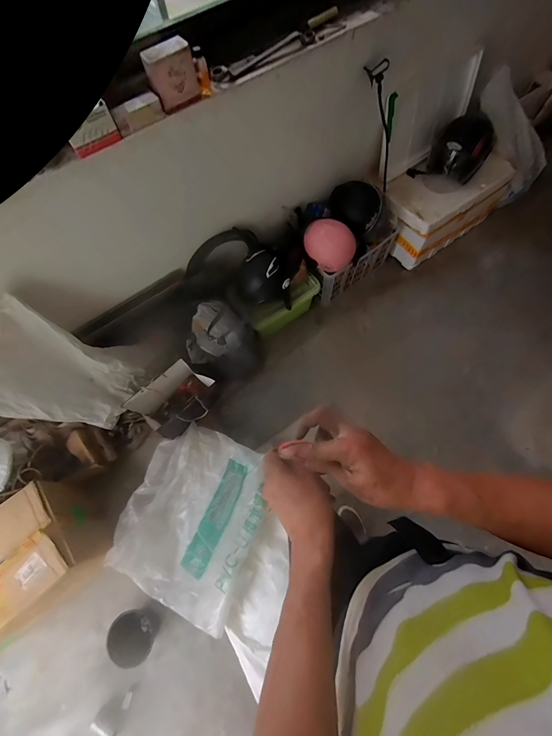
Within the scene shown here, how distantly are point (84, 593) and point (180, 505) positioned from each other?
0.48 meters

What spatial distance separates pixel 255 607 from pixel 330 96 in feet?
6.21

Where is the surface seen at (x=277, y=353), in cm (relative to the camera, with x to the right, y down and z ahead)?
(0.5, -6.7, 150.5)

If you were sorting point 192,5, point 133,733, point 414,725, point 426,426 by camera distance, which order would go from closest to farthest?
point 414,725 → point 192,5 → point 133,733 → point 426,426

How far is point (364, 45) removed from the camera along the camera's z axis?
1071mm

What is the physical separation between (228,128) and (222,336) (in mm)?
763

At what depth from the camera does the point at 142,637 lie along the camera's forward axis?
3.762 feet

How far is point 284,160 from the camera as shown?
132.4 centimetres

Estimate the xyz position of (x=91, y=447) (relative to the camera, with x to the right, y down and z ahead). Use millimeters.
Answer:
(-764, 331, 1327)

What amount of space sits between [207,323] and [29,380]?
2.088 ft

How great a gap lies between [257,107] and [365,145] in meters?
0.53

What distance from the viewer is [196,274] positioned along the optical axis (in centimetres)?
136.2

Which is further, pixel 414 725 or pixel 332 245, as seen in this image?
pixel 332 245

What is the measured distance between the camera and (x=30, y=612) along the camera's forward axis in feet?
3.63

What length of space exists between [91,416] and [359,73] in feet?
5.29

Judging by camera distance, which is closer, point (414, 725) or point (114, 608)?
point (414, 725)

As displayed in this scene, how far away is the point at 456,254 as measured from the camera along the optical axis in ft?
5.87

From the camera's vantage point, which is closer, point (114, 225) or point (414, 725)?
point (414, 725)

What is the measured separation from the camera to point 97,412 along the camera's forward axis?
4.096 ft

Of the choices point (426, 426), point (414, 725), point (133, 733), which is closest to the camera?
point (414, 725)

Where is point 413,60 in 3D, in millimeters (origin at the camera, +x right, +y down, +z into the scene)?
(551, -1231, 1281)

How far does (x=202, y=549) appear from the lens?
1.25 metres

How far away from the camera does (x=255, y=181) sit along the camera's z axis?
1.34 meters
